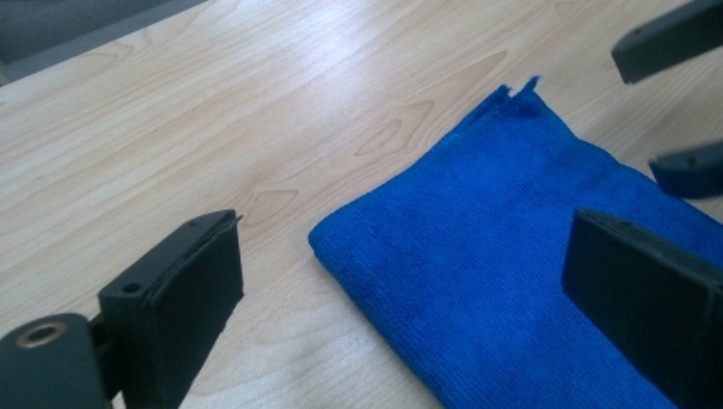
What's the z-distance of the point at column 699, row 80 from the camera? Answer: approx. 23.2 centimeters
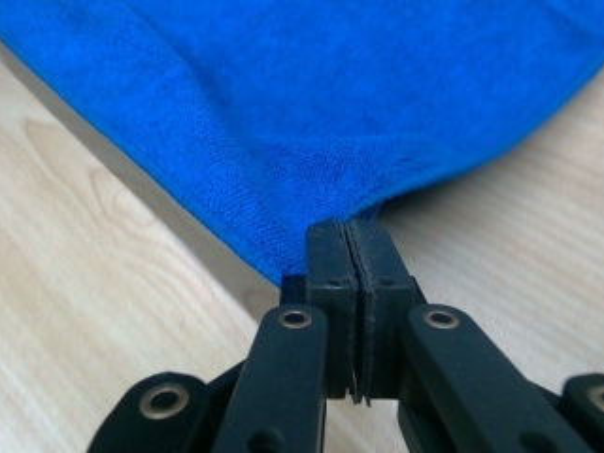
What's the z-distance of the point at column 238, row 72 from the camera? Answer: approx. 20.9 centimeters
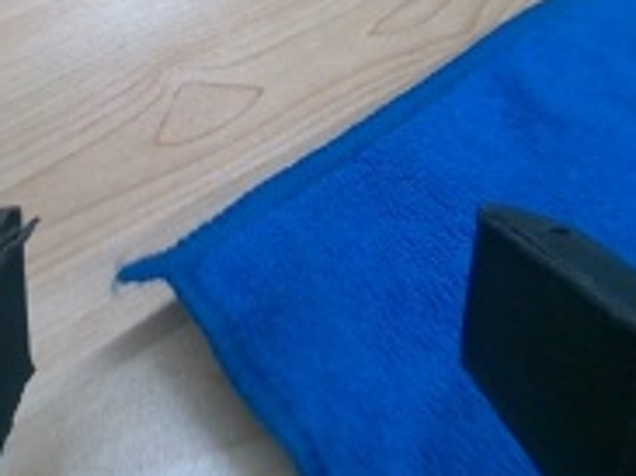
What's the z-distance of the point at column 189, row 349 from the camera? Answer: approx. 14.5 centimeters
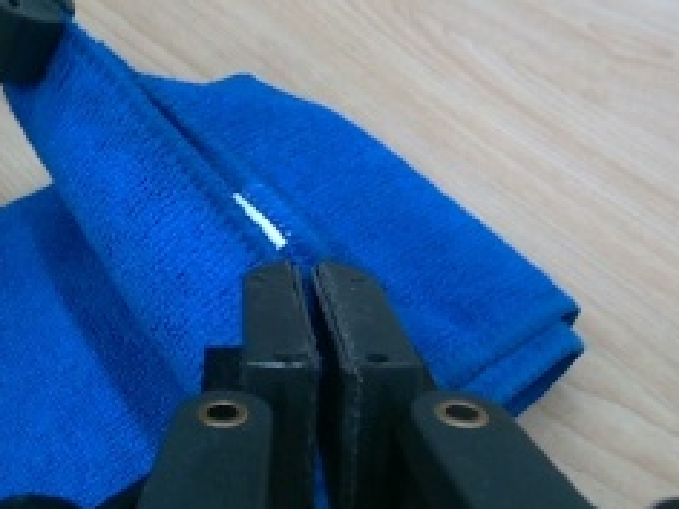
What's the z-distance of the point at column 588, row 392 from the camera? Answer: approx. 17.8 centimeters
